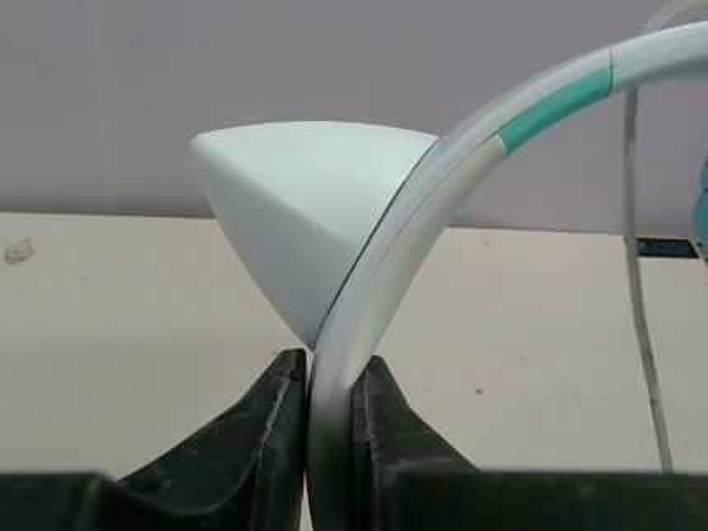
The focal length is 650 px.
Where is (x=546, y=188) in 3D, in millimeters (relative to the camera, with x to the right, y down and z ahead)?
(227, -90, 771)

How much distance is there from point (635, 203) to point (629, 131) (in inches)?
4.82

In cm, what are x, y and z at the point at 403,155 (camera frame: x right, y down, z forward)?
(1.0, -2.2, 12.9)

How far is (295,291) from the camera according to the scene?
133mm

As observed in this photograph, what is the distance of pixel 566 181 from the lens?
2.522ft

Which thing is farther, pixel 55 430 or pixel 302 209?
pixel 55 430

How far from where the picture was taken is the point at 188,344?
0.611 m

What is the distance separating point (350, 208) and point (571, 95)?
0.046 m

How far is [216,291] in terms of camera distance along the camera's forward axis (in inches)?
25.78

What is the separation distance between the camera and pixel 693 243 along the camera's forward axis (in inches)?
35.48

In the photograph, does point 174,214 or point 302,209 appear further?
point 174,214

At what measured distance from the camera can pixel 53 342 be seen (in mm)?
581

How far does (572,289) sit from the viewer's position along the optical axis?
77.4 cm

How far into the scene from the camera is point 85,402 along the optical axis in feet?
1.820

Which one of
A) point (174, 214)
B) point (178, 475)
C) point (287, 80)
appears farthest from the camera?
point (174, 214)

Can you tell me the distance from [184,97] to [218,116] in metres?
0.038

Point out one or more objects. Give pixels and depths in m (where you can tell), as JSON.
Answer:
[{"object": "thin white headband", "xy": [403, 223], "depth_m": 0.122}, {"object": "thin pale cord", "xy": [630, 189]}]

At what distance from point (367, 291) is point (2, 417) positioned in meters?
0.516
